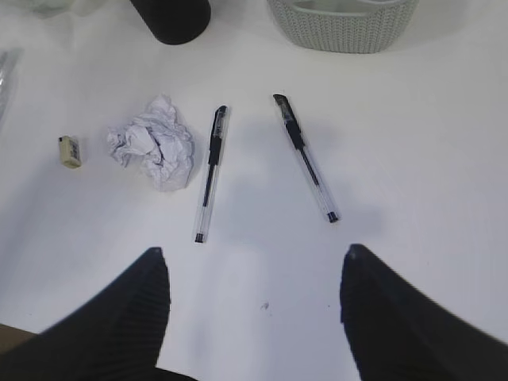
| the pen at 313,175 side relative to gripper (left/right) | right |
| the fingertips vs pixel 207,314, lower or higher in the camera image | higher |
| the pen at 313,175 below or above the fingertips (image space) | above |
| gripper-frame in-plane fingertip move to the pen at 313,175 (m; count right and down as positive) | (0.065, 0.086) |
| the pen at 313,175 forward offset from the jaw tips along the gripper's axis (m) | 0.250 |
